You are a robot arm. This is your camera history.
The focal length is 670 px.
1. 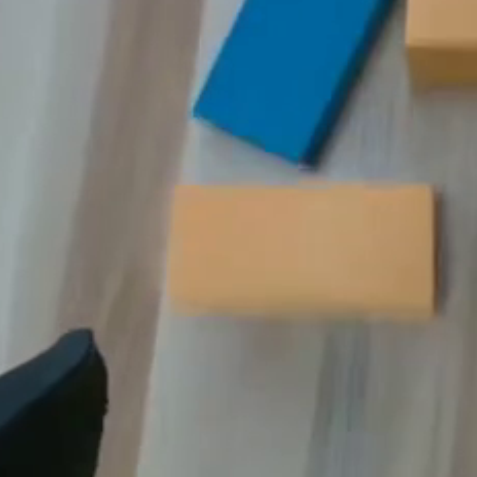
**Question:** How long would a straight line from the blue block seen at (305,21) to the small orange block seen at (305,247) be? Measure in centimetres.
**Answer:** 5.0 centimetres

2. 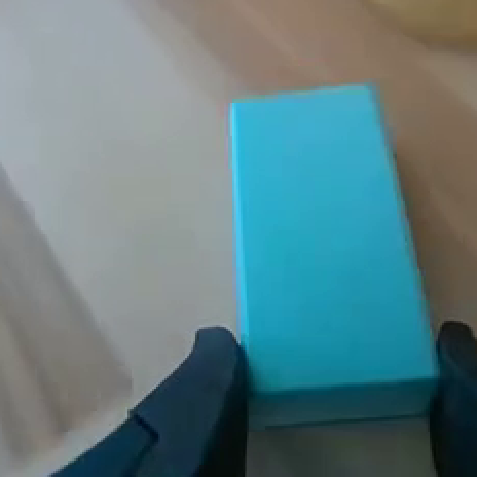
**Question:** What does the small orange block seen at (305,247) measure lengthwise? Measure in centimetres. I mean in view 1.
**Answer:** 5.8 centimetres

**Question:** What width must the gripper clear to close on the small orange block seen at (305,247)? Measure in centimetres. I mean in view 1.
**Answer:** 2.9 centimetres

